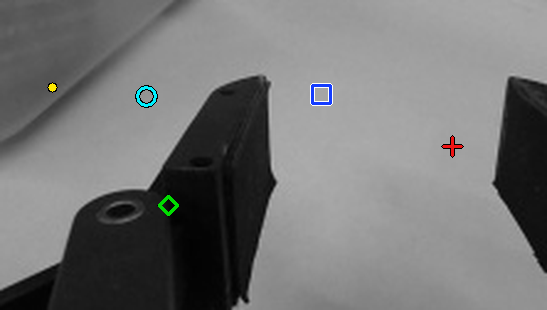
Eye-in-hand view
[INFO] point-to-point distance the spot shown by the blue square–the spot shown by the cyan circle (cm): 6
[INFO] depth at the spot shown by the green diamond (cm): 7
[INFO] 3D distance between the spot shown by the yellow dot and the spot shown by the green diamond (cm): 11
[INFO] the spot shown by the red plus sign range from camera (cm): 17
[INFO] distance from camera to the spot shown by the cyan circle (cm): 18
